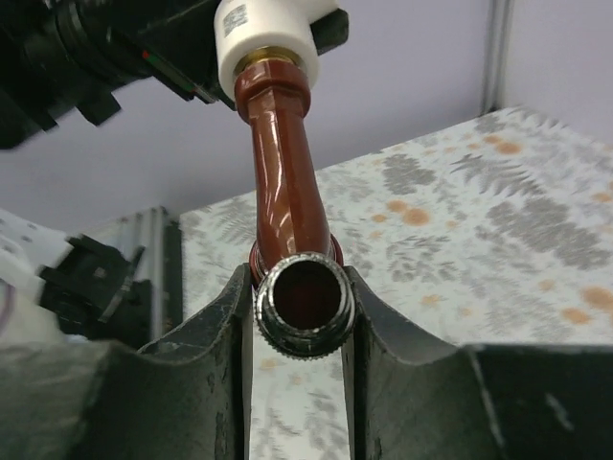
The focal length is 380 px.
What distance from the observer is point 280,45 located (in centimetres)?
12.7

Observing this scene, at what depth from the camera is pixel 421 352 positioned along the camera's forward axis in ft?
0.227

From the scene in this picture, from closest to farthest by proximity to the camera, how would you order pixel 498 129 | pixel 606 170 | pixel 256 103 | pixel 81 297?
pixel 256 103 → pixel 81 297 → pixel 606 170 → pixel 498 129

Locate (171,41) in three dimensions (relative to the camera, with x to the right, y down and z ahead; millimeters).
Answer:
(-61, -87, 171)

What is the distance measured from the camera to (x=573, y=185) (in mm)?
541

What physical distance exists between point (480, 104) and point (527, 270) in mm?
503

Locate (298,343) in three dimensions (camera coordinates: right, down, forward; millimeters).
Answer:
(-2, 28, 93)

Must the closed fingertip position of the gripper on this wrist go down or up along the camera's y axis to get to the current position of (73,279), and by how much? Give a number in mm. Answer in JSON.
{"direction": "down", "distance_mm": 32}

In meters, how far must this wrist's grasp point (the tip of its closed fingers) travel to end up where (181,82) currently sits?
0.118

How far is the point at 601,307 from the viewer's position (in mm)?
393

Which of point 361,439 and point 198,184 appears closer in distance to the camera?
point 361,439

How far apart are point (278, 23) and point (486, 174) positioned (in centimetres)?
56.6

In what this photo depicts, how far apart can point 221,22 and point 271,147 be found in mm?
55

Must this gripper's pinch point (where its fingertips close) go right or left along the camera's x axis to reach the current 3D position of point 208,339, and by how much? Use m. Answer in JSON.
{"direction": "left", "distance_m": 0.019}

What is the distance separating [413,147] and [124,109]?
51.8cm

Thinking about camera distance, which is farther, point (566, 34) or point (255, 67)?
point (566, 34)

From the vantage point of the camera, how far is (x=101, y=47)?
20.6 cm

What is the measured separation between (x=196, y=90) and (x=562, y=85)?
2.293 ft

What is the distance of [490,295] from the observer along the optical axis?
1.414 feet

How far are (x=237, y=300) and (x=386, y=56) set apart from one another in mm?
704

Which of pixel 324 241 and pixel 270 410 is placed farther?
pixel 270 410

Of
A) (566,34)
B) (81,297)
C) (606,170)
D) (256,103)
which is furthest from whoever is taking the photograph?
(566,34)

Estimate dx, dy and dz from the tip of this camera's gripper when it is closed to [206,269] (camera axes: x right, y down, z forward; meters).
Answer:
(-0.147, 0.041, 0.419)

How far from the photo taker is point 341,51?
0.669 metres

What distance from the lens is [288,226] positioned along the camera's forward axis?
10.7 cm

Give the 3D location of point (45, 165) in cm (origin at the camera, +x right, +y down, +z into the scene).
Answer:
(-44.8, -11.4, 64.2)

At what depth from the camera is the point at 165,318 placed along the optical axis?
0.516m
